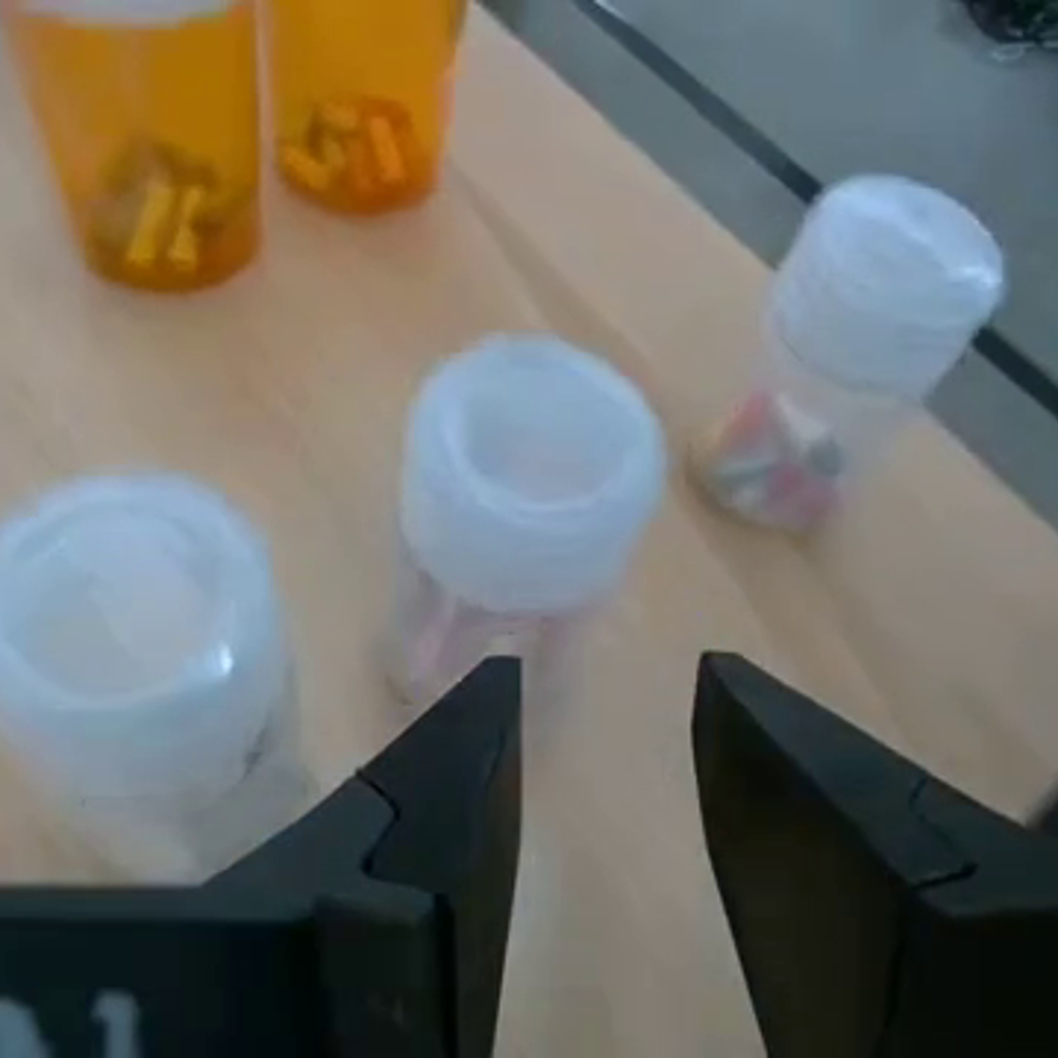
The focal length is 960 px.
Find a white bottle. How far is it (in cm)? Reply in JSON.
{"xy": [891, 277], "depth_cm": 14.9}
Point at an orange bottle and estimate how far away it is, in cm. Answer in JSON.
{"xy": [133, 63], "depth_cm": 16.0}
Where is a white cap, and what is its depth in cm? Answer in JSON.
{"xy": [530, 445], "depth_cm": 12.3}
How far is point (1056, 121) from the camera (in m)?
1.659
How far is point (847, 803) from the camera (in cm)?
7.0
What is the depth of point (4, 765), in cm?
14.3
